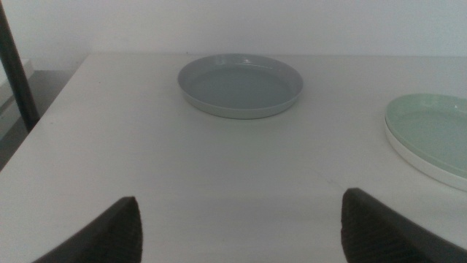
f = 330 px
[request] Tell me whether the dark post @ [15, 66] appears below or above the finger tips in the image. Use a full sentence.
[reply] In the image, the dark post @ [15, 66] is above the finger tips.
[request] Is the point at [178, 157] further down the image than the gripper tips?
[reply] No.
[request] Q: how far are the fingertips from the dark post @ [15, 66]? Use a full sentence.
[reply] The gap from the gripper tips to the dark post @ [15, 66] is around 384 mm.
